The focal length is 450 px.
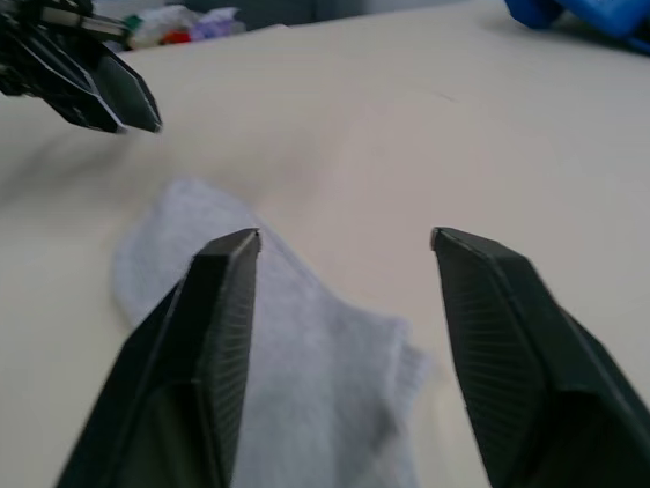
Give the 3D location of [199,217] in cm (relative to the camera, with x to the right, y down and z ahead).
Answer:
(-7.1, -1.5, 25.5)

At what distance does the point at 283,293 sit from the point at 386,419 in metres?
0.074

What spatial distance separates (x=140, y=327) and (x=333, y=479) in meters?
0.093

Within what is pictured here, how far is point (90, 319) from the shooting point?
19.6cm

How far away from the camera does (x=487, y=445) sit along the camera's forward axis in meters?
0.076

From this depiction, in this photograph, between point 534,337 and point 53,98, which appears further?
point 53,98

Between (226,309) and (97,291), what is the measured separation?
16.6 centimetres

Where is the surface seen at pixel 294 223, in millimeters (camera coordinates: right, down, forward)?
(-17, -11, 249)

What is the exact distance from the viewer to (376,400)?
6.19 inches

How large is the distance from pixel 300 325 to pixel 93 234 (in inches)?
5.36

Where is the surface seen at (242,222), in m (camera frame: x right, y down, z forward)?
(-0.046, -0.012, 0.251)

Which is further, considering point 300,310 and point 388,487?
point 300,310

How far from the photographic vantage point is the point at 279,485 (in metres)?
0.136

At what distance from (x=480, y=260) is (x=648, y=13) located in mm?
600

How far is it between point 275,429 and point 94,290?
116mm

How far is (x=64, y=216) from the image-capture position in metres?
0.261

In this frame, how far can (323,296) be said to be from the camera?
20.1 centimetres

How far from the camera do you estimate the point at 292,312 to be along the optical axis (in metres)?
0.194

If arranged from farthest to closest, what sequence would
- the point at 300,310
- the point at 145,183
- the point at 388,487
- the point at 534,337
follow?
the point at 145,183 > the point at 300,310 > the point at 388,487 > the point at 534,337

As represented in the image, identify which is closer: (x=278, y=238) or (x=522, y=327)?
(x=522, y=327)

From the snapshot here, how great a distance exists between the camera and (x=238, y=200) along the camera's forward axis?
0.886 ft

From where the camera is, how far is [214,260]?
0.080 meters

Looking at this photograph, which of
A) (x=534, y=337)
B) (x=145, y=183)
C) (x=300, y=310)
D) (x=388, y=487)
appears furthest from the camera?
(x=145, y=183)
